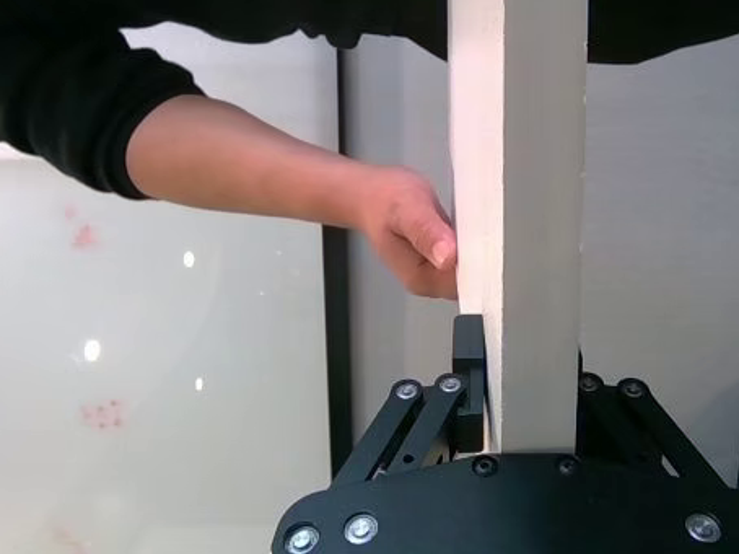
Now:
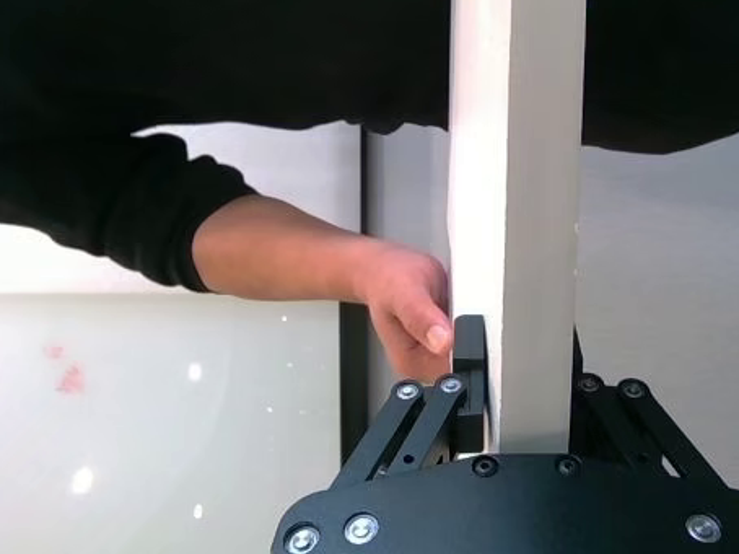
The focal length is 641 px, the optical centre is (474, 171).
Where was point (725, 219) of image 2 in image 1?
[665, 98]
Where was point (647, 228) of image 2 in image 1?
[595, 106]
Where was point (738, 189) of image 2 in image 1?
[678, 72]
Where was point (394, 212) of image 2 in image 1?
[367, 90]
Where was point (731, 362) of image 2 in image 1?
[666, 225]
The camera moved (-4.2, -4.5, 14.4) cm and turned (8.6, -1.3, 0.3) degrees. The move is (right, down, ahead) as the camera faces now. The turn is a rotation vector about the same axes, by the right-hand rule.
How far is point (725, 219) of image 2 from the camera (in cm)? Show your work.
Same point in image 1: (665, 98)
Lens distortion: small
With the camera's turn undone = (665, 98) rotated by (-8.6, 1.3, -0.3) degrees = (680, 193)
Shift in x = 680 − 725 = -45 px
Pixels from centre = 680 − 474 = 206 px
Depth = (focal length × move right − pixels from centre × move ahead) ÷ shift = (641 × (-4.2) − 206 × 14.4) ÷ (-45) = (-2692.2 − 2966.4) ÷ (-45) = -5658.6 ÷ (-45) = 125.7 cm
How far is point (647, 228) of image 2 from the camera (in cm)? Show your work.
Same point in image 1: (595, 106)
Lens distortion: small
With the camera's turn undone = (595, 106) rotated by (-8.6, 1.3, -0.3) degrees = (610, 202)
Shift in x = 610 − 647 = -37 px
Pixels from centre = 610 − 474 = 136 px
Depth = (focal length × move right − pixels from centre × move ahead) ÷ shift = (641 × (-4.2) − 136 × 14.4) ÷ (-37) = (-2692.2 − 1958.4) ÷ (-37) = -4650.6 ÷ (-37) = 125.7 cm
